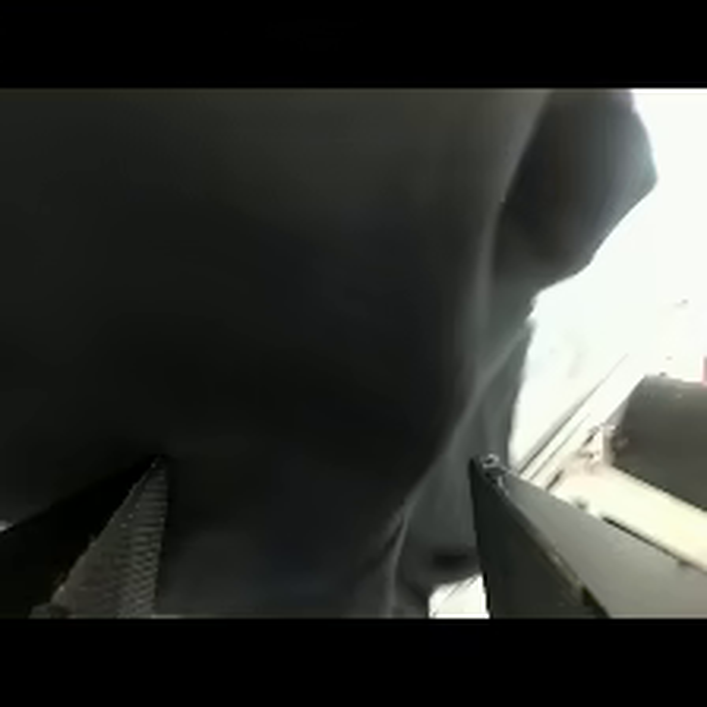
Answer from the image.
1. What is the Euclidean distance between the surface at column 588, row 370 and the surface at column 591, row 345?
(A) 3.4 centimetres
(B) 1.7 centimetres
B
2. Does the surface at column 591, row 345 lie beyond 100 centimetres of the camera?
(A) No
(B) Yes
A
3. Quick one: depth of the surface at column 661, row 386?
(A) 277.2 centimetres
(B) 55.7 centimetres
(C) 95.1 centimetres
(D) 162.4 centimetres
B
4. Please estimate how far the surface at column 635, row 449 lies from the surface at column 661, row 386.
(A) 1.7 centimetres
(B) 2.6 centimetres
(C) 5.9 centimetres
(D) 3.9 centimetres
C
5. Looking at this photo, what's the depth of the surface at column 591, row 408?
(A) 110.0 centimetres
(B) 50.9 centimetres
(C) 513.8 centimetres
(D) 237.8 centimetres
B
